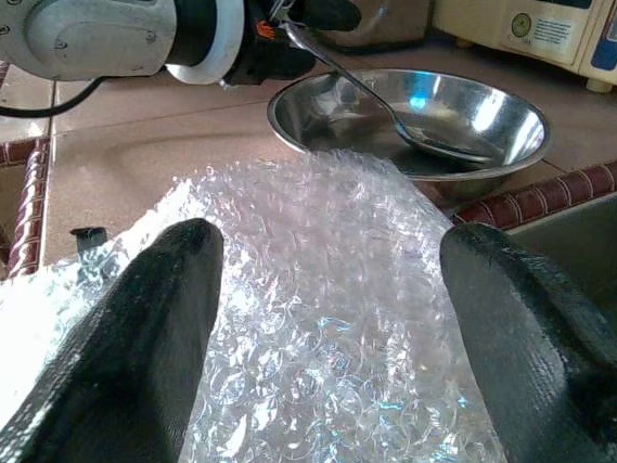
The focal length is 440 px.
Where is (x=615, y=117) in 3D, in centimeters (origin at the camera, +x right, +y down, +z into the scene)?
(22.6, -8.4, 31.4)

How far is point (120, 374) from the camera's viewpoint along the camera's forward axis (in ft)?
0.18

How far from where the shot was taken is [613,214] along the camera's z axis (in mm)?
268

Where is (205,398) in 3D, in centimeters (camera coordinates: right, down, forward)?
(-2.6, 4.1, 10.8)

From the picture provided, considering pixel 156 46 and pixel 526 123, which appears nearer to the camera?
pixel 156 46

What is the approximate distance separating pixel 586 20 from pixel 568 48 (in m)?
0.02

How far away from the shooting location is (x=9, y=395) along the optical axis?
12.8cm

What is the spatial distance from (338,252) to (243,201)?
37 mm

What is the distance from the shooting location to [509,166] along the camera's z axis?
8.01 inches

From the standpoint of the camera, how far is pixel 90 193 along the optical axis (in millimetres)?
247

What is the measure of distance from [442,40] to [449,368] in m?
0.46

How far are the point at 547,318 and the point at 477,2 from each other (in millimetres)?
410

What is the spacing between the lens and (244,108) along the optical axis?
1.109 ft

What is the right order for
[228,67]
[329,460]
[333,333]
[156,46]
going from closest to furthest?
[329,460] → [333,333] → [156,46] → [228,67]

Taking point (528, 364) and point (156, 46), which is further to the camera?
point (156, 46)

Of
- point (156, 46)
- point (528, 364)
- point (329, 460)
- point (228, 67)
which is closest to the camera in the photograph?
point (528, 364)

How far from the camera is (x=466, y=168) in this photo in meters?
0.26

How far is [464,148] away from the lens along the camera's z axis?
0.27 m

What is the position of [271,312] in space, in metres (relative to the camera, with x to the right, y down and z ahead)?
(-0.011, 0.023, 0.122)

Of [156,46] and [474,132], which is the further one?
[474,132]

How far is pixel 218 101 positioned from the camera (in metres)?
0.35

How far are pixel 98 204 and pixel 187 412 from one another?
0.20m

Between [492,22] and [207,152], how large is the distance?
0.932 feet
